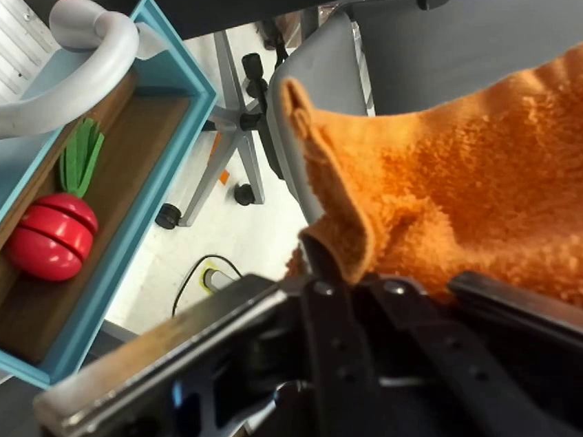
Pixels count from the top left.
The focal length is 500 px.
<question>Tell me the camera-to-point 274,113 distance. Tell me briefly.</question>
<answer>It's about 1045 millimetres away.</answer>
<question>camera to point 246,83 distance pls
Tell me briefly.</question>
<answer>Point 246,83 sits about 1363 millimetres away.</answer>
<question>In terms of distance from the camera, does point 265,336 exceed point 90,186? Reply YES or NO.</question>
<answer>NO</answer>
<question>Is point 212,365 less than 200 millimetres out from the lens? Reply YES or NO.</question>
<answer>YES</answer>
